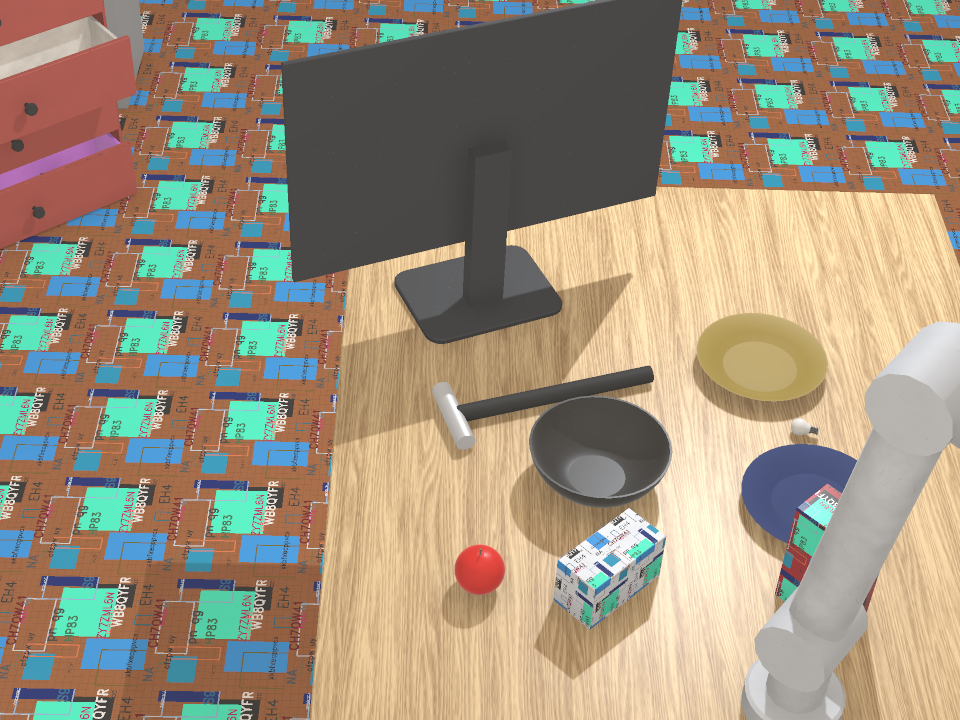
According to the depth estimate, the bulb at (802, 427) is 7.3 feet from the camera.
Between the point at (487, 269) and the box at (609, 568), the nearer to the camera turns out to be the box at (609, 568).
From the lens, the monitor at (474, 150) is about 7.4 feet away.
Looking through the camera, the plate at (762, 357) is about 7.8 feet away.
